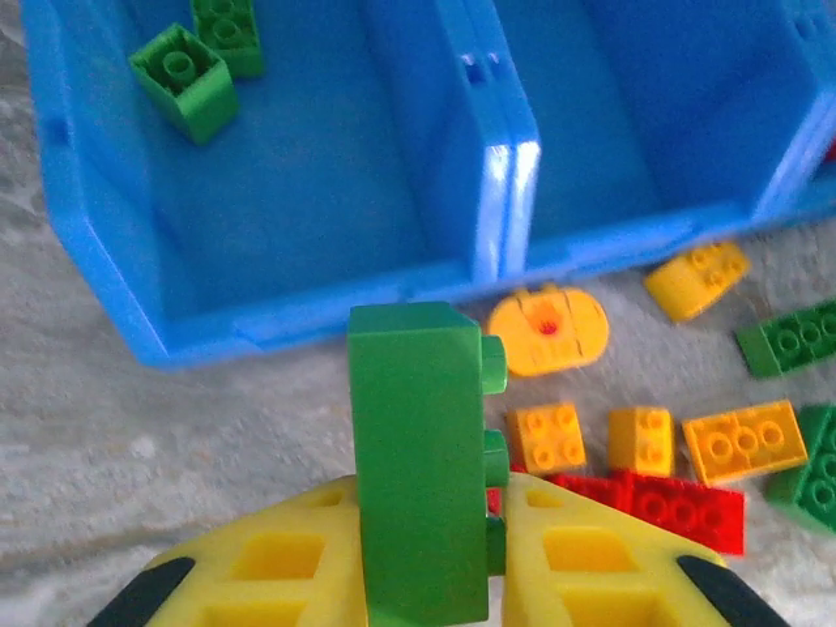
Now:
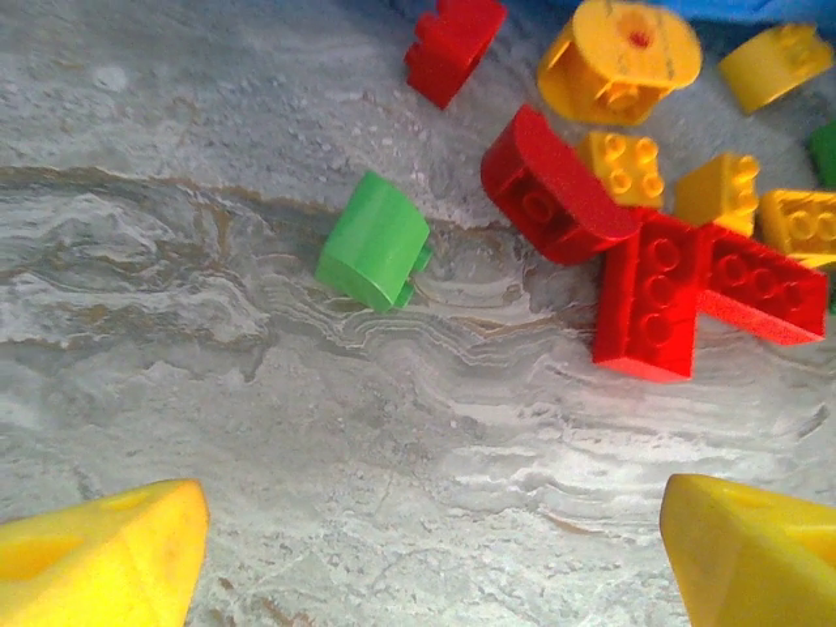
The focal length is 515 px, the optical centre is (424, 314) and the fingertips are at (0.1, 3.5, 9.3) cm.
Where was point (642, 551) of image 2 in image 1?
out of view
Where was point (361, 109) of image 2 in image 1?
[329, 420]
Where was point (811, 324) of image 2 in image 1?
[732, 542]
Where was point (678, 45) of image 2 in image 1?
[585, 322]
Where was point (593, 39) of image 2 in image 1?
[510, 341]
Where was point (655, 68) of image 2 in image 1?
[565, 350]
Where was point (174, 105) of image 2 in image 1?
[190, 457]
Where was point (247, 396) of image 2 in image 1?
out of view
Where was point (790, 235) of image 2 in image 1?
[708, 461]
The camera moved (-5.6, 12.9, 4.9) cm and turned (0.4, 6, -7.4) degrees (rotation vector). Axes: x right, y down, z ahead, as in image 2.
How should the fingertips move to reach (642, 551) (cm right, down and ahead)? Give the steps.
Same point in image 1: out of view, so can't triangulate
Estimated depth ≈ 19.7 cm
Right of the camera = (x - centre x) · depth / focal length = (642 - 424) · 19.7 / 515 = 8.3 cm
Down from the camera = (y - centre y) · depth / focal length = (551 - 314) · 19.7 / 515 = 9.1 cm
Offset = (right, down, depth) - fingertips = (8.3, 9.1, 19.7) - (0.1, 3.5, 9.3) = (8.2, 5.6, 10.4) cm
Is that point where the fingertips would close? no
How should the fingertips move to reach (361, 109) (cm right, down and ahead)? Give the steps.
Same point in image 1: (329, 420)
Lens distortion: small
With the camera's turn undone = (329, 420) rotated by (-0.4, -6, 7.4) degrees = (258, 410)
Shift in y = 410 - 109 = 301 px
Pixels from centre = 410 - 314 = 96 px
Depth = (focal length · move down - pixels from centre · move ahead) / shift = (515 · 12.9 - 96 · 4.9) / 301 = (6643.5 - 470.4) / 301 = 6173.1 / 301 = 20.5 cm
Right of the camera = (x - centre x) · depth / focal length = (361 - 424) · 20.5 / 515 = -2.5 cm
Down from the camera = (y - centre y) · depth / focal length = (109 - 314) · 20.5 / 515 = -8.2 cm
Offset = (right, down, depth) - fingertips = (-2.5, -8.2, 20.5) - (0.1, 3.5, 9.3) = (-2.6, -11.7, 11.2) cm
Is that point where the fingertips would close? no
